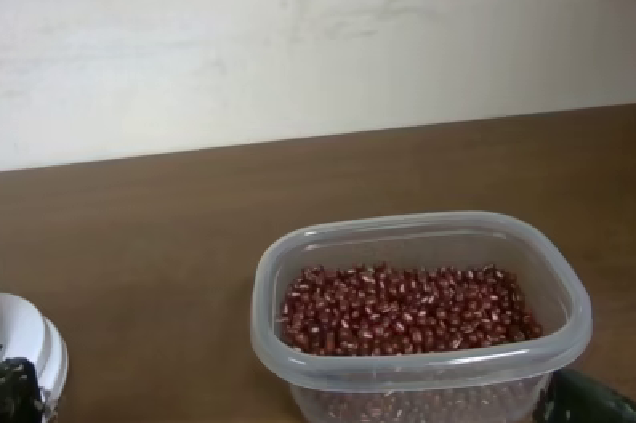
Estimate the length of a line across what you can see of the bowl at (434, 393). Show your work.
True size: about 15.6 cm
Edges: (252, 337), (591, 311)
Size in pixels = sqrt((591 - 252)^2 + (337 - 311)^2) = 340 px
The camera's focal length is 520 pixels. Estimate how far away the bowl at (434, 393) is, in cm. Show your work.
Depth = focal length * true size / size in pixels = 520 * 15.6 / 340 = 23.9 cm
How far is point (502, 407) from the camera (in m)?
0.252
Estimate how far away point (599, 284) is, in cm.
35.4
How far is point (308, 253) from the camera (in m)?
0.312
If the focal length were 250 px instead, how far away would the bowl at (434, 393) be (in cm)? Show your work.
Depth = focal length * true size / size in pixels = 250 * 15.6 / 340 = 11.5 cm
